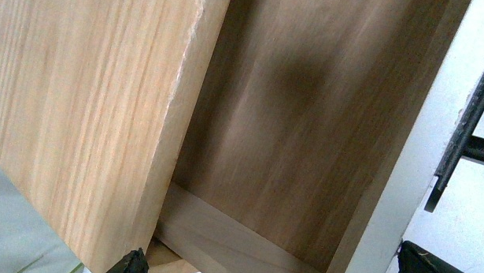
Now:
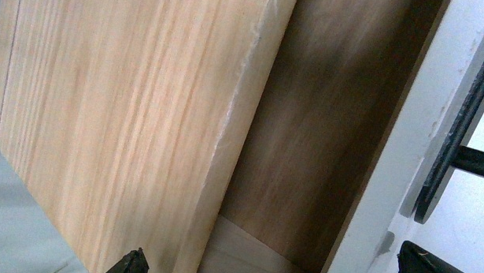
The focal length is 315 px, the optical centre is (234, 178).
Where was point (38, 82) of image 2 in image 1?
[8, 63]
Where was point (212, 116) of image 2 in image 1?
[164, 80]
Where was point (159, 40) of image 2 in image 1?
[120, 17]
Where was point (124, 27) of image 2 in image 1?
[89, 6]
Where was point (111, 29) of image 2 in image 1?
[77, 9]
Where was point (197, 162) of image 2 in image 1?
[152, 122]
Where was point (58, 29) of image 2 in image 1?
[28, 11]
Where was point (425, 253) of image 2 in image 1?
on the gripper
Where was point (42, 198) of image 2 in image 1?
[14, 174]
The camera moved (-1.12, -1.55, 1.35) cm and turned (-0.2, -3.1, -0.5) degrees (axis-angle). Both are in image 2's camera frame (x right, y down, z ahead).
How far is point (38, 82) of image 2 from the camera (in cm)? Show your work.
Match in image 1: (8, 63)
Lens distortion: small
With the camera's turn undone = (8, 63) rotated by (0.2, 3.1, 0.5) degrees = (34, 64)
Parallax in y = 64 − 82 = -18 px
Pixels from centre = 64 − 178 = -114 px
Depth = (focal length × move down − pixels from centre × move ahead) ÷ parallax = (315 × (-1.55) − (-114) × 1.35) ÷ (-18) = (-488.25 − (-153.9)) ÷ (-18) = -334.35 ÷ (-18) = 18.6 cm
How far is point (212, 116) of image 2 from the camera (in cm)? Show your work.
Match in image 1: (164, 80)
Lens distortion: small
With the camera's turn undone = (164, 80) rotated by (0.2, 3.1, 0.5) degrees = (182, 79)
Parallax in y = 79 − 116 = -37 px
Pixels from centre = 79 − 178 = -99 px
Depth = (focal length × move down − pixels from centre × move ahead) ÷ parallax = (315 × (-1.55) − (-99) × 1.35) ÷ (-37) = (-488.25 − (-133.65)) ÷ (-37) = -354.6 ÷ (-37) = 9.6 cm
